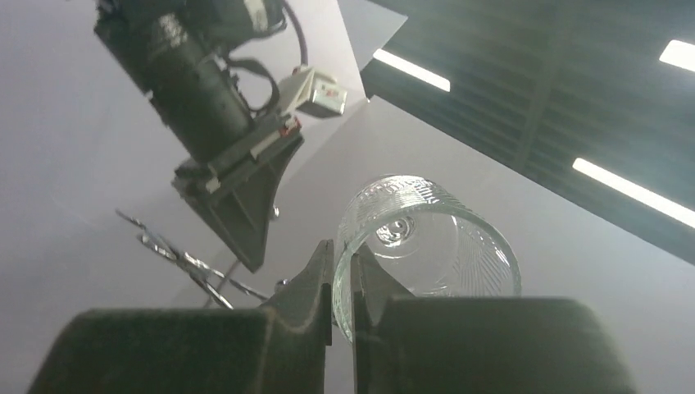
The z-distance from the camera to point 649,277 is 0.625 m.
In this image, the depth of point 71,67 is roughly 0.456 m.
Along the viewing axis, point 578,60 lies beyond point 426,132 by 0.993 m.
